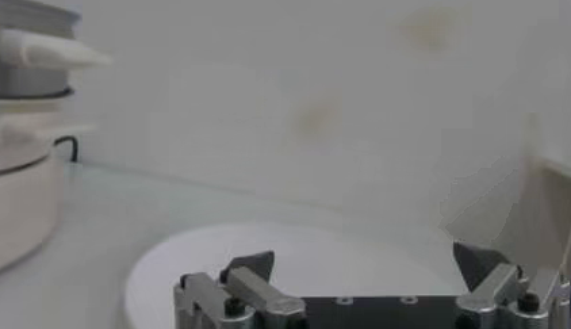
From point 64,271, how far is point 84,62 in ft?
0.616

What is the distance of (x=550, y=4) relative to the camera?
2.186 ft

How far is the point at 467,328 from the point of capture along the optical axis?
14.5 centimetres

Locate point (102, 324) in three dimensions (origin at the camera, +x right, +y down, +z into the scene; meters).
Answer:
(-0.136, 0.120, 0.360)

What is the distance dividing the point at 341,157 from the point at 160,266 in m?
0.389

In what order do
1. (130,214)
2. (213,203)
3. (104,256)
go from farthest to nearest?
(213,203), (130,214), (104,256)

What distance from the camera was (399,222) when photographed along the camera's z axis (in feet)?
2.395

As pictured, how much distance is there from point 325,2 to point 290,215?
0.333 meters

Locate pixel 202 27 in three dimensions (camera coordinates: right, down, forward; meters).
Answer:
(-0.126, -0.211, 0.705)

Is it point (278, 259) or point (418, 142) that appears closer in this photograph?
point (278, 259)

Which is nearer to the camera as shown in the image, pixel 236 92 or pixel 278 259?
pixel 278 259

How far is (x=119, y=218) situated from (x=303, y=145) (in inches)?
11.66

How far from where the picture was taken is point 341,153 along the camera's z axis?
72.8cm

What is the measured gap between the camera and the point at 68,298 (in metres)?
0.386

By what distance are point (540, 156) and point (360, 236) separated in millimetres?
357

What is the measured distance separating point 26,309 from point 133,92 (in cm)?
42.5

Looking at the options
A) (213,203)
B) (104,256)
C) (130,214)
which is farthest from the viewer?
(213,203)

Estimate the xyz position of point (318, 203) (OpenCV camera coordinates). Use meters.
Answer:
(0.057, 0.065, 0.742)

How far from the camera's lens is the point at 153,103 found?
2.387ft

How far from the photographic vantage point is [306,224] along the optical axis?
64.4 cm

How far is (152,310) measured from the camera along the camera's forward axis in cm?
34.5

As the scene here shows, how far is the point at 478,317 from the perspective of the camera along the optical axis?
14.3cm

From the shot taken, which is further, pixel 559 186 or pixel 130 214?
pixel 559 186
